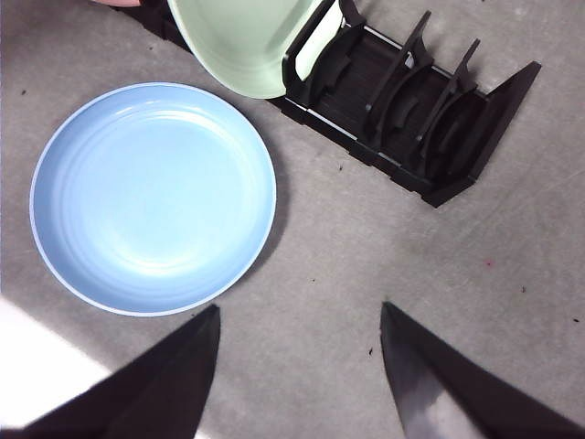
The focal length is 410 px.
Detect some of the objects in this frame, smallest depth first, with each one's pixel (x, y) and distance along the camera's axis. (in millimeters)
light green plate: [243, 44], 344 mm
black dish rack: [430, 129], 358 mm
light blue plate: [149, 198], 362 mm

